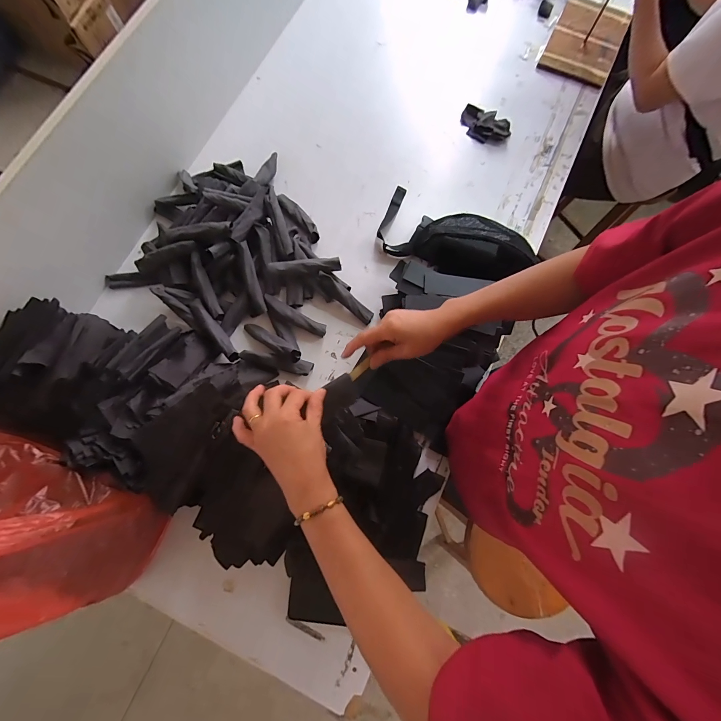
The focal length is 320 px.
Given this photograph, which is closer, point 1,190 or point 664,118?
point 1,190

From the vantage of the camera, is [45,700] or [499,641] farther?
[45,700]

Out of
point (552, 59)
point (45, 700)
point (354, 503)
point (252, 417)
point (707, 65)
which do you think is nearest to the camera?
point (252, 417)

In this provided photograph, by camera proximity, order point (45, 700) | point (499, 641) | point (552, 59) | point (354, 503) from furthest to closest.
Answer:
point (45, 700) → point (552, 59) → point (354, 503) → point (499, 641)

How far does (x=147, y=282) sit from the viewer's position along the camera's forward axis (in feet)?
2.418

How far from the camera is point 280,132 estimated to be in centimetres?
106.6

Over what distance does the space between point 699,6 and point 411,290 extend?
3.224ft

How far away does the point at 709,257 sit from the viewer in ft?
0.781

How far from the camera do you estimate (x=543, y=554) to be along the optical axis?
261 millimetres

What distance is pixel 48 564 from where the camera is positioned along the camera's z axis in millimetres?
469

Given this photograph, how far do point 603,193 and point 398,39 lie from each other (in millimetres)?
770

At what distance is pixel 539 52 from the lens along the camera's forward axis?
88.2cm

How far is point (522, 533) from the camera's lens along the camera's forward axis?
0.972 ft

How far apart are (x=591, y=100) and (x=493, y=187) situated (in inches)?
16.37

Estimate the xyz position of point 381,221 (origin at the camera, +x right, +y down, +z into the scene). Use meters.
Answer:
(0.050, -0.335, 0.764)

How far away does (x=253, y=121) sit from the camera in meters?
1.027

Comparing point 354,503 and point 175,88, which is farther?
point 175,88

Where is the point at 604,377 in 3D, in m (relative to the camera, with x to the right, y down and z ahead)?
(0.203, 0.014, 0.262)

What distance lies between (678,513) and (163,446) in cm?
63.4

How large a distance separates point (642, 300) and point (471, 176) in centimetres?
69.5

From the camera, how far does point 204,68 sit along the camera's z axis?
1540 millimetres

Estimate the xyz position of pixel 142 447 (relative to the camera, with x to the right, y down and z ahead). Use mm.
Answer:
(-370, 147, 536)

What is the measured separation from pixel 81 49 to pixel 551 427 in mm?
2809
